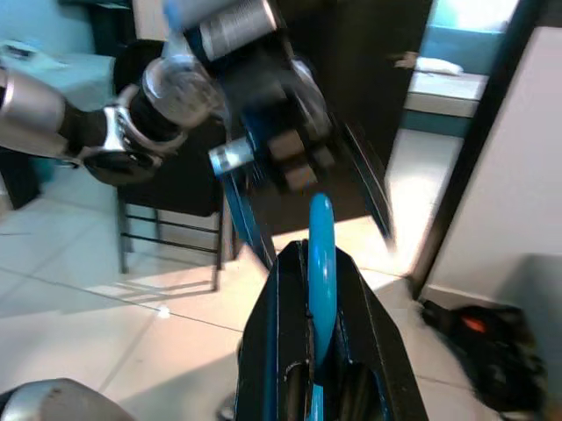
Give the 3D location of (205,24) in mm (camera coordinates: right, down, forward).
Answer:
(-36, -88, 168)

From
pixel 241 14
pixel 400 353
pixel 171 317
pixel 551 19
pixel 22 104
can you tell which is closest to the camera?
pixel 400 353

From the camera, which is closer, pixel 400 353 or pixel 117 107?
pixel 400 353

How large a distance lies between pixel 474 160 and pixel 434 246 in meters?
0.31

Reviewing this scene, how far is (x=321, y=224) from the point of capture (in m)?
0.08

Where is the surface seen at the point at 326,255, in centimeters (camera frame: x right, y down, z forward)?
(1.0, 1.0, 7.5)

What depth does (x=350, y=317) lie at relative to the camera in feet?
0.24

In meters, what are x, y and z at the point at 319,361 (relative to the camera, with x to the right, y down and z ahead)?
(0.008, 0.031, 0.071)

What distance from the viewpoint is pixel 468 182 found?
3.602 feet

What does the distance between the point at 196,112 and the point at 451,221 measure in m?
1.07

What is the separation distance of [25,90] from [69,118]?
0.04 m

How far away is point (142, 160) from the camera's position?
1.163ft

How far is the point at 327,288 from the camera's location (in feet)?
0.25

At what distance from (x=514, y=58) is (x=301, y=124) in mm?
1027

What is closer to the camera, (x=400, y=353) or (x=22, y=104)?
(x=400, y=353)

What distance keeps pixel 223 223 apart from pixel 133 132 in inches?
35.55

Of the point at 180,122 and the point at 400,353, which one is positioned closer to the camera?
the point at 400,353

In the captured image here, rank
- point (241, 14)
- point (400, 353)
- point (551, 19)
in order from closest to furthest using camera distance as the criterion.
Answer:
point (400, 353), point (241, 14), point (551, 19)

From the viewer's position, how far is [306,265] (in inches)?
3.34

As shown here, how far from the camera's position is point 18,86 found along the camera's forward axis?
294mm

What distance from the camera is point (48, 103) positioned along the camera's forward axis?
0.31 m

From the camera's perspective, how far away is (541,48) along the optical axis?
90.9cm

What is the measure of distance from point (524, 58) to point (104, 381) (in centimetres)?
146.4
